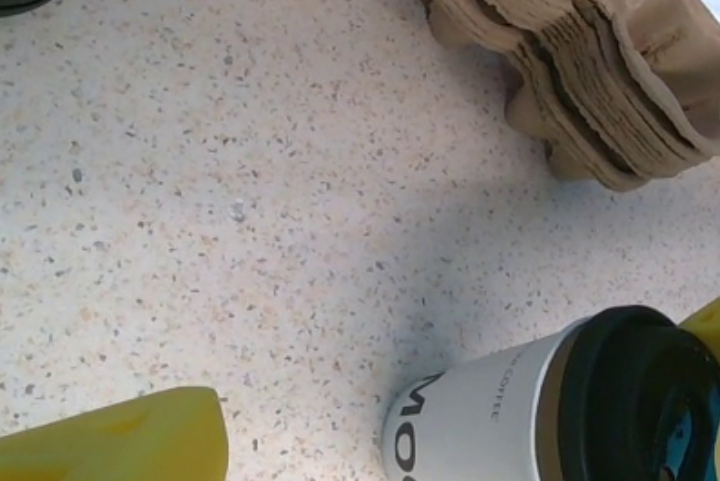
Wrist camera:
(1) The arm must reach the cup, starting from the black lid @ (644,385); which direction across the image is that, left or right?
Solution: Left.
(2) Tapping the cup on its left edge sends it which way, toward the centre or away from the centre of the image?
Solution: Away from the centre.
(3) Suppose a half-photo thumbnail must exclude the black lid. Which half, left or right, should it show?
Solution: Left.
